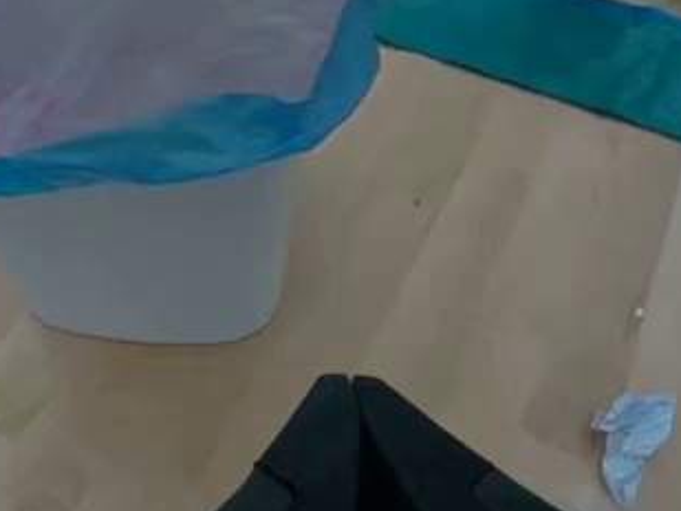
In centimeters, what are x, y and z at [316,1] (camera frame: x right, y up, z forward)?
(-0.6, 6.3, 18.1)

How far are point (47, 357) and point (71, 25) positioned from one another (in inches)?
9.18

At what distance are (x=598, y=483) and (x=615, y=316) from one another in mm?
101

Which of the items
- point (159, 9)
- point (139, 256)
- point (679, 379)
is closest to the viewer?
point (159, 9)

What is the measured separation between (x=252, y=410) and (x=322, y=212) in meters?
0.137

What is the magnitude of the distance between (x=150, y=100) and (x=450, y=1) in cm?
44.8

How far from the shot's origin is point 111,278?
31.4 centimetres

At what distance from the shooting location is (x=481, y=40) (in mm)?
553

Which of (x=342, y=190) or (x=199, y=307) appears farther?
(x=342, y=190)

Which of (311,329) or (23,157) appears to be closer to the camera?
(23,157)

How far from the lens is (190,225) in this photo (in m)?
0.282

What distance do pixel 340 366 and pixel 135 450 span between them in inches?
4.34

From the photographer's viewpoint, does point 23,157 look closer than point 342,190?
Yes

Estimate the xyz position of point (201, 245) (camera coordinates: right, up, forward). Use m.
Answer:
(-0.058, 0.004, 0.296)

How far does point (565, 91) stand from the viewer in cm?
52.1

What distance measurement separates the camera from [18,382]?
34.9 cm

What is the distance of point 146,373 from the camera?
0.358m

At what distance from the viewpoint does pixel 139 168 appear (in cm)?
18.7

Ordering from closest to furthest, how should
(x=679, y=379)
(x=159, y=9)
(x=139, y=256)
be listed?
(x=159, y=9) → (x=139, y=256) → (x=679, y=379)

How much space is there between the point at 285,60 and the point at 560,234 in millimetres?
294

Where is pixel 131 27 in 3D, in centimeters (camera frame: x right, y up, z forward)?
(-5.2, 5.6, 17.5)

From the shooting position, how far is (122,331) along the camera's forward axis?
35.7 cm

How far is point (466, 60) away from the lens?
53.7 centimetres
